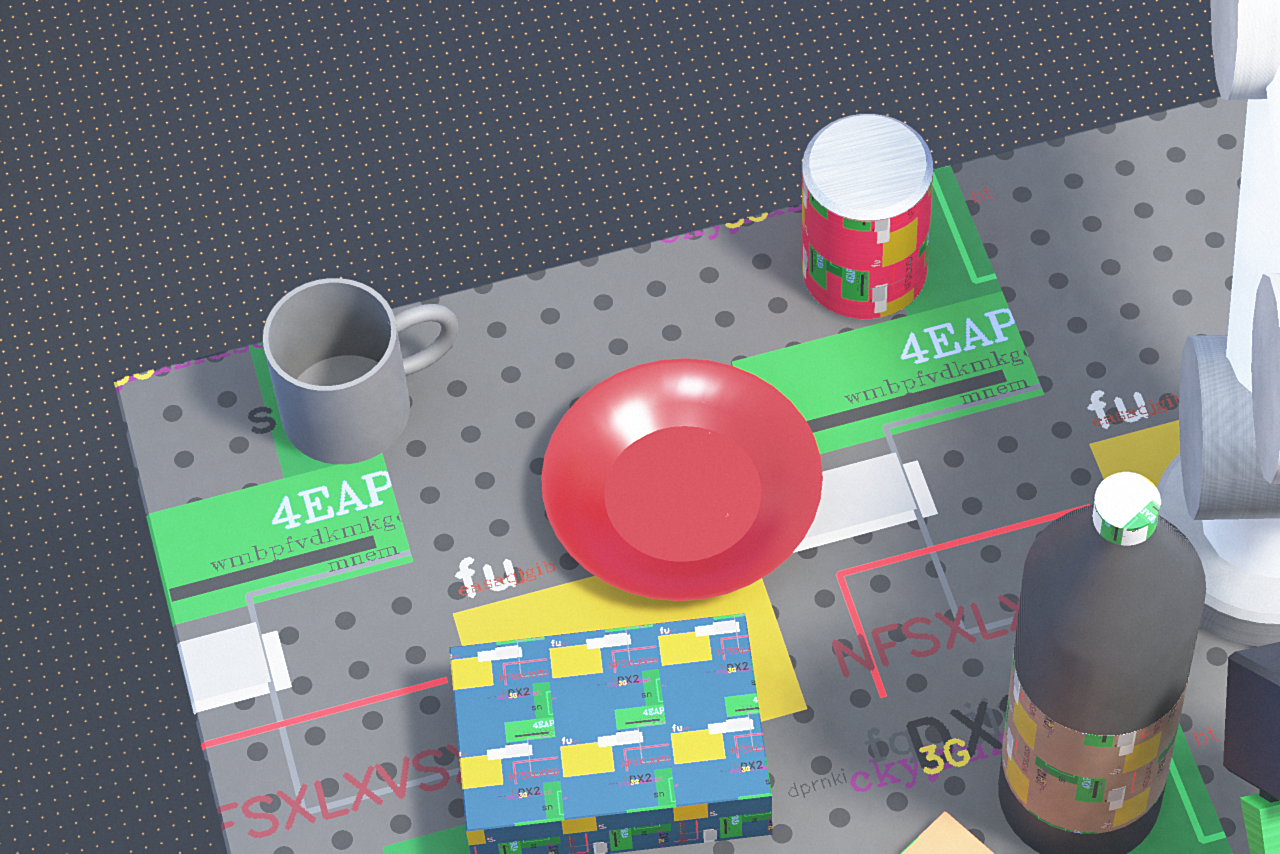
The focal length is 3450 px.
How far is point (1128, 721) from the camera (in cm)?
169.4
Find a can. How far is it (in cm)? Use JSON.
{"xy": [866, 216], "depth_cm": 193.1}
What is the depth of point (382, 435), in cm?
197.5
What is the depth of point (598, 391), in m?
1.979
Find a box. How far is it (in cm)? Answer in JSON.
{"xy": [611, 739], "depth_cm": 183.1}
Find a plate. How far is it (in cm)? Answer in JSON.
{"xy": [682, 479], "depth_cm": 196.7}
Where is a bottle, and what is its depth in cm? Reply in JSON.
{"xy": [1099, 673], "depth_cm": 165.1}
